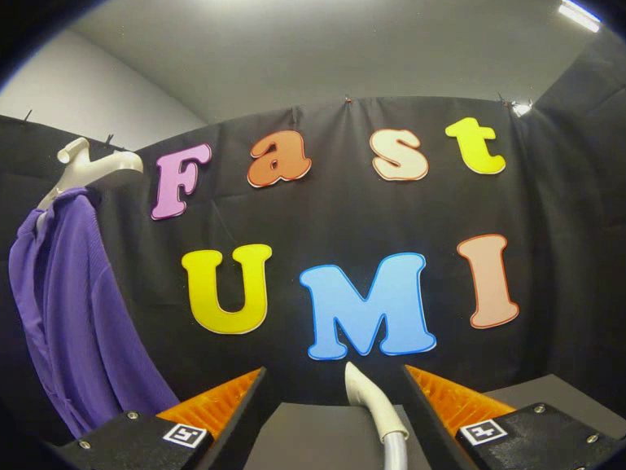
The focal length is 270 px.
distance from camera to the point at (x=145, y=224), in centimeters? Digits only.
85.1
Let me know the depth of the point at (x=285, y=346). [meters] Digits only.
0.667
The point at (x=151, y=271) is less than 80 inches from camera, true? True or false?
true
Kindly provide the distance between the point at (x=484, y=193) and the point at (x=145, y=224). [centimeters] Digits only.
115.5
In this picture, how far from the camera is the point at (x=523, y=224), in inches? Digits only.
24.3
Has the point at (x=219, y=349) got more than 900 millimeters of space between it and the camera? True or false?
false
